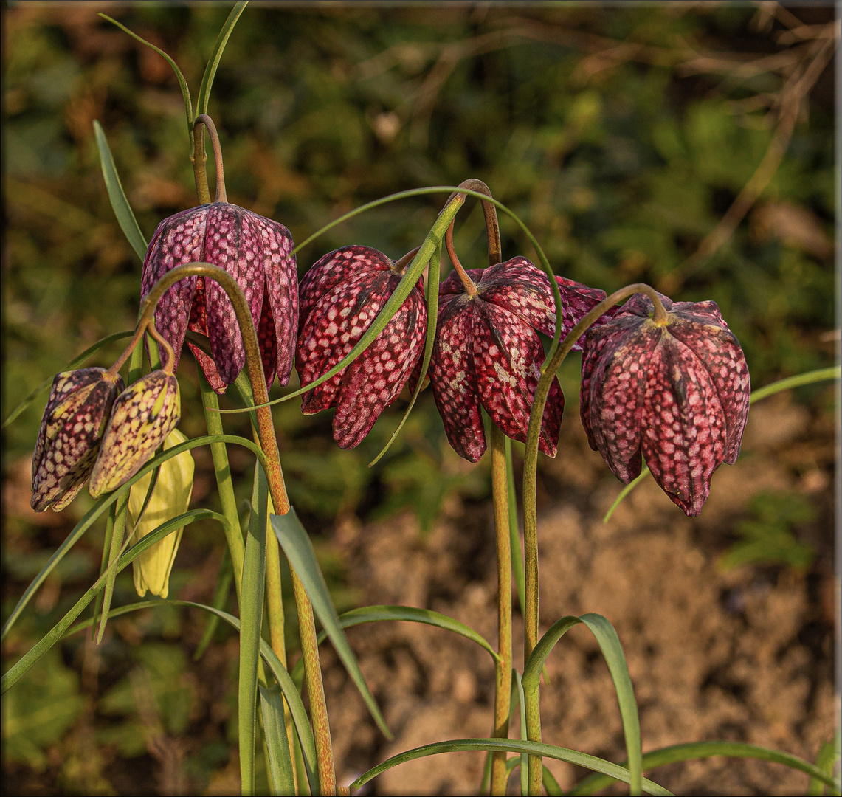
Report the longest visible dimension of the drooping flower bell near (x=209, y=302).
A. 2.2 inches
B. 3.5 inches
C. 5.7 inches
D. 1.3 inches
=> A
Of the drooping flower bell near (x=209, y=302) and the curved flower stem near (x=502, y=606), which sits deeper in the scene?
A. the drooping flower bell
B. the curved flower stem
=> B
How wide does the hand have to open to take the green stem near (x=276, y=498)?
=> 0.1 inches
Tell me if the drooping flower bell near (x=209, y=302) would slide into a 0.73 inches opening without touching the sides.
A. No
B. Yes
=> A
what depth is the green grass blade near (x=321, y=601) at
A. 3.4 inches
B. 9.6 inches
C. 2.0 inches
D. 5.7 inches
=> B
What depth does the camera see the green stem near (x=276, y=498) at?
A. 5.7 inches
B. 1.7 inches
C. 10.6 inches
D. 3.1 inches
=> C
